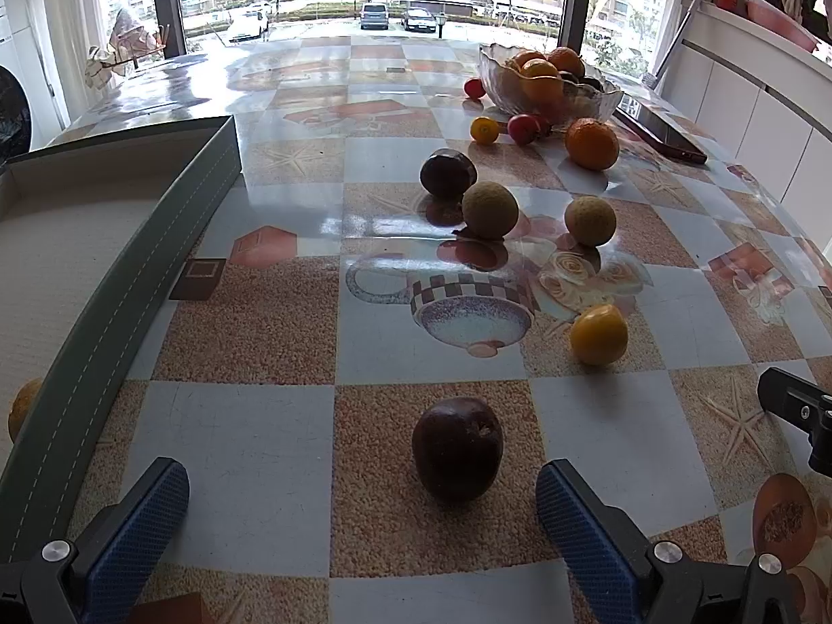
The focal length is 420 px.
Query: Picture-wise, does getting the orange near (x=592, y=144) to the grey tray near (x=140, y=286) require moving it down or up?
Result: down
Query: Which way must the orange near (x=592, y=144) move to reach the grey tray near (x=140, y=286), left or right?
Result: left
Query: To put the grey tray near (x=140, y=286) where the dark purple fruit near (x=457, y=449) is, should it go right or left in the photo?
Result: right
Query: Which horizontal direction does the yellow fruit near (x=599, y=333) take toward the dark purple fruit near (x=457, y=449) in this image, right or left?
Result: left
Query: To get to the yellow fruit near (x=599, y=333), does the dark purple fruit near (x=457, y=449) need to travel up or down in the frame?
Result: up
